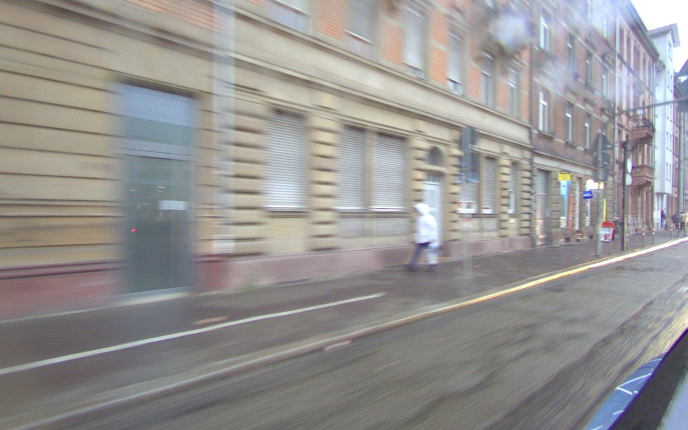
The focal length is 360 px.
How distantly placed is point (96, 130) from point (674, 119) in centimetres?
4486

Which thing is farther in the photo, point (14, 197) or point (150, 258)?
point (150, 258)

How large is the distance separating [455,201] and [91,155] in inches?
371

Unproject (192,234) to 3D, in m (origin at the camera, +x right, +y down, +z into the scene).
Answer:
(-2.68, 0.33, 6.30)

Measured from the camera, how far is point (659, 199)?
108 feet

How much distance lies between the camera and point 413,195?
997 centimetres

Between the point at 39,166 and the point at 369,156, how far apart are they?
6.32 m

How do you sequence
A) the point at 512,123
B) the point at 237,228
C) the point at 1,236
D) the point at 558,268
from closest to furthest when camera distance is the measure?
the point at 1,236
the point at 237,228
the point at 558,268
the point at 512,123

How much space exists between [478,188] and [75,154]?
11426 mm

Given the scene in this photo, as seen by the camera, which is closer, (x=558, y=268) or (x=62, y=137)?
(x=62, y=137)

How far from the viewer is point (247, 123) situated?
6617 mm

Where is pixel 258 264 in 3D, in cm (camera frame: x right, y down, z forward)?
(-161, 91, 678)

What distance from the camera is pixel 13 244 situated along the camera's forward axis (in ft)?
15.1

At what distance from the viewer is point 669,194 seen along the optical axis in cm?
3570

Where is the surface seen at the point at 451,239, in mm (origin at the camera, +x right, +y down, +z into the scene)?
(3308, 733, 11130)

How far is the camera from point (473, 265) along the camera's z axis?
9.88 metres

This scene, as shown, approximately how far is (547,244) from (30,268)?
17.7 meters

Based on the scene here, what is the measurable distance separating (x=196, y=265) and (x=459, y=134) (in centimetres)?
638

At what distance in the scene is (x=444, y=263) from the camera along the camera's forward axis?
9995 millimetres

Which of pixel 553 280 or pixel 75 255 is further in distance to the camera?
pixel 553 280

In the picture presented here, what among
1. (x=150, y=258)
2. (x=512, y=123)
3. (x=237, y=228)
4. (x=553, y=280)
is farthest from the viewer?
(x=512, y=123)

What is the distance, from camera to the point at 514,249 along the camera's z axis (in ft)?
44.4

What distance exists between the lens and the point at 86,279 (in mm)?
5042
